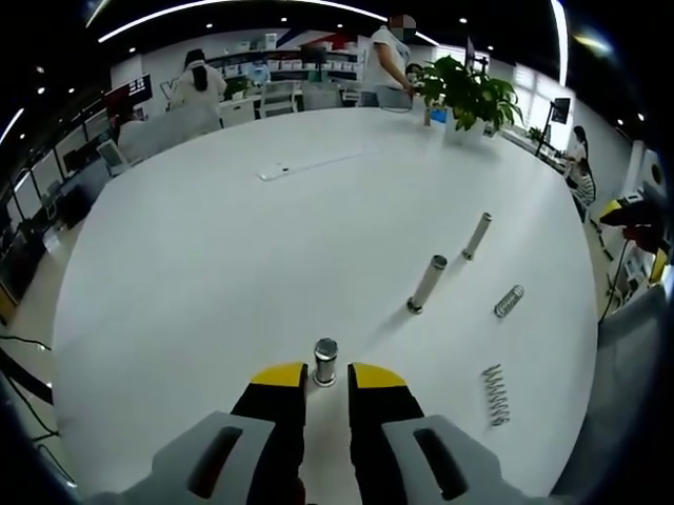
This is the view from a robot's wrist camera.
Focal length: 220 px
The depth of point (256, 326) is 6.5 in.
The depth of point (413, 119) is 33.7 in.
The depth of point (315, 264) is 8.4 in.
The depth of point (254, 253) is 8.7 in.
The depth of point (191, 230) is 9.8 in.
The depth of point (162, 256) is 8.5 in.
